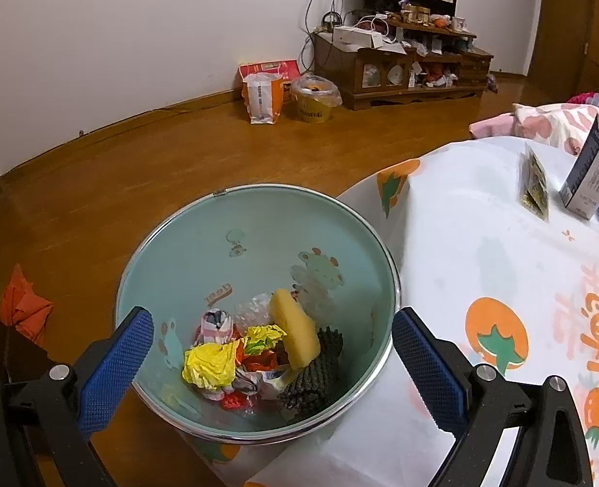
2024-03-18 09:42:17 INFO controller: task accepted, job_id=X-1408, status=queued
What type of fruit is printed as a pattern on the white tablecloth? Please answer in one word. Persimmon
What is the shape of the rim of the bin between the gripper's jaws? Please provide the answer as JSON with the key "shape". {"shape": "round"}
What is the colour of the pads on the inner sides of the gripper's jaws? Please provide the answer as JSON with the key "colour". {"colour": "blue"}
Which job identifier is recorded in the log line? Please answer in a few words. X-1408
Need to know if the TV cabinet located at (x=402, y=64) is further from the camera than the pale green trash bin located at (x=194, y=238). Yes.
